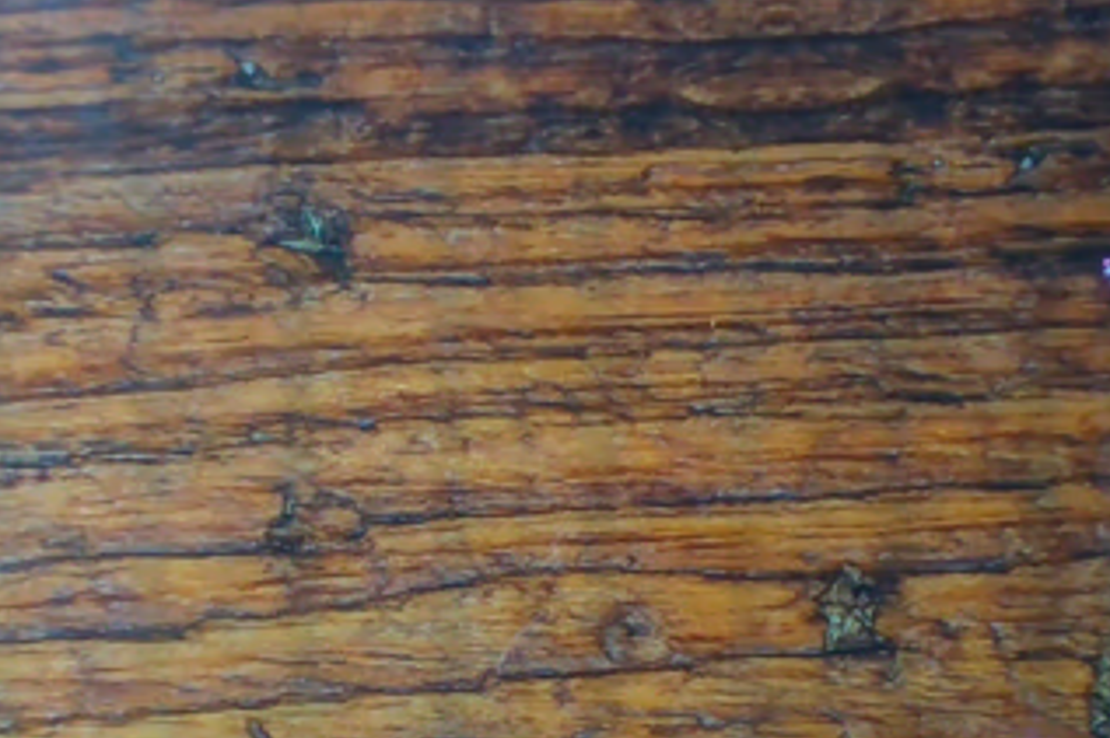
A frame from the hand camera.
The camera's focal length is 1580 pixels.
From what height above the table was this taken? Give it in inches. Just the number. 16.7
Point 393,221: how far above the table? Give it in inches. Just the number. 0.0
